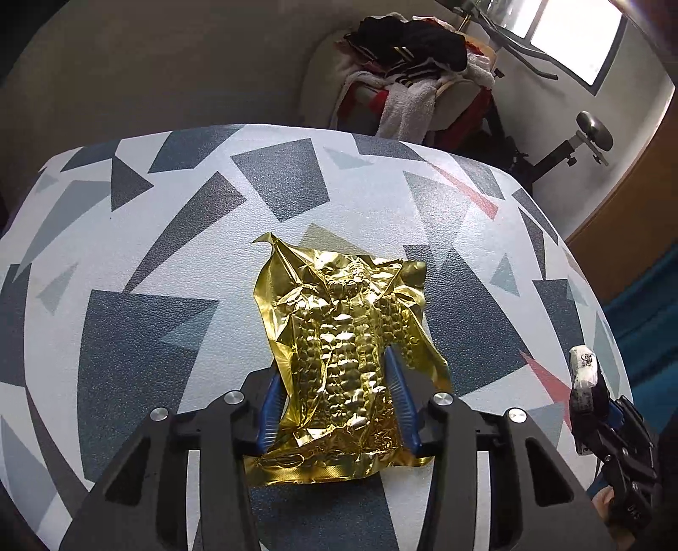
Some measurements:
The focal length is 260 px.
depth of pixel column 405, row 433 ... 7.1 cm
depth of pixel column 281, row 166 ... 26.1 cm
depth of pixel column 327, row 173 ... 26.9 cm
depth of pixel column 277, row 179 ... 24.7 cm
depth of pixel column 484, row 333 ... 19.9 cm
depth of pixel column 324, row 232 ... 22.0 cm
